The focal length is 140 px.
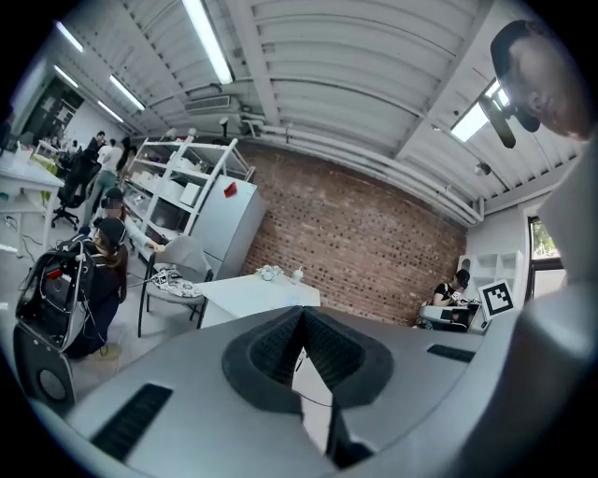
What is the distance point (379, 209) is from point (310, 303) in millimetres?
1643

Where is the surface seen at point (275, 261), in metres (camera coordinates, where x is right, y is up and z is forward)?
(-0.348, -0.340, 1.846)

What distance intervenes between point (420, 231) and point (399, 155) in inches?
45.64

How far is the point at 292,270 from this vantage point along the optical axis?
1.816 meters

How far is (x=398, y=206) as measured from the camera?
186.6 centimetres

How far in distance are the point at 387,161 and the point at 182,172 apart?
8.711ft

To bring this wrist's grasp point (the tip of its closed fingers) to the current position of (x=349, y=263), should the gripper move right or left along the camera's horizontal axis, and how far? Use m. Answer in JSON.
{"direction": "right", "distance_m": 0.629}

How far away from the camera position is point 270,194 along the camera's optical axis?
200.2cm

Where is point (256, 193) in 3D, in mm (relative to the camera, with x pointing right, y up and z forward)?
(-477, 455, 1435)

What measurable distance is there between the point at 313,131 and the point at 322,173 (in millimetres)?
754

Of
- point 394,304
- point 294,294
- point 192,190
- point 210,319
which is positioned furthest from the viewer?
point 394,304

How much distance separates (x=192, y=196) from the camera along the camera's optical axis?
1402mm

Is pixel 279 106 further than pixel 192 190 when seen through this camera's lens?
Yes

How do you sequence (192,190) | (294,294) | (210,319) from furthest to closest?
(192,190) > (294,294) > (210,319)

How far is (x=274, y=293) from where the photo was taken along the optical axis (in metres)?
0.900

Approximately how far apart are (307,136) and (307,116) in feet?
1.492

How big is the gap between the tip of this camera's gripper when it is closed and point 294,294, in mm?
1049

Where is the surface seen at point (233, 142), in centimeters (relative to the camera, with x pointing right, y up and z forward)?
(-82.0, 113.4, 142.4)

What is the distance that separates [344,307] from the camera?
1.698 m

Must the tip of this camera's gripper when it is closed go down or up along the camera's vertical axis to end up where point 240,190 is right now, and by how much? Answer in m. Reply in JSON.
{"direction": "up", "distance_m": 0.528}

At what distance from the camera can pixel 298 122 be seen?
6.195ft

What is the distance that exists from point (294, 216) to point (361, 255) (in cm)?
104.2

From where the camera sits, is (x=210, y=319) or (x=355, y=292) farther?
(x=355, y=292)

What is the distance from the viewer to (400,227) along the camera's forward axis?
181.7 cm

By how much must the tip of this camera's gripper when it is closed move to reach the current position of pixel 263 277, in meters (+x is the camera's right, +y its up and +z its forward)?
(-0.312, -0.284, 0.996)

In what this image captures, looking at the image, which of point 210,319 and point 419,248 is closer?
point 210,319

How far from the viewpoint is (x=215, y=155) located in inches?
64.24
